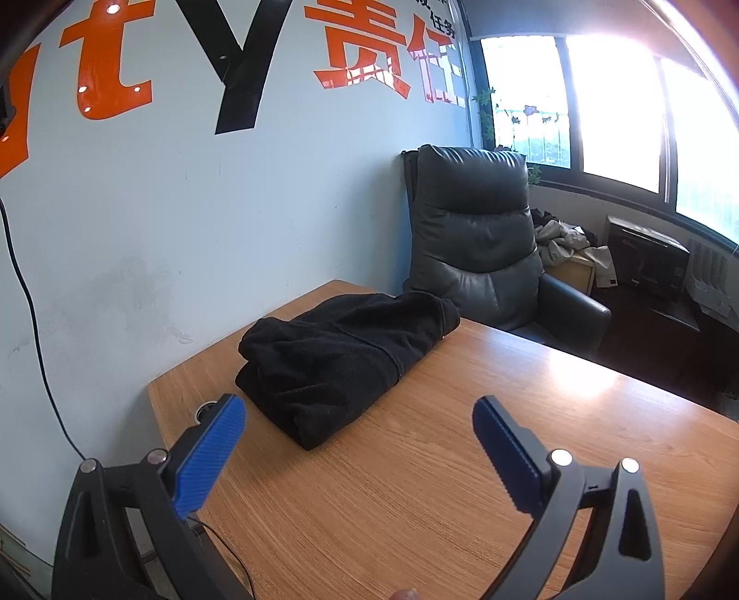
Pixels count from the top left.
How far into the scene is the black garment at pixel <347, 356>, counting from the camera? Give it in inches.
17.9 in.
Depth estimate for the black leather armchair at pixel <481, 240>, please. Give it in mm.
1004 mm.
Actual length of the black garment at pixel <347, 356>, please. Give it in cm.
34.5 cm.
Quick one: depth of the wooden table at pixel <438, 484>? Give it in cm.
33.7 cm.
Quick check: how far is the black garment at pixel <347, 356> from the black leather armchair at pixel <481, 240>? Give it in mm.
819 mm.
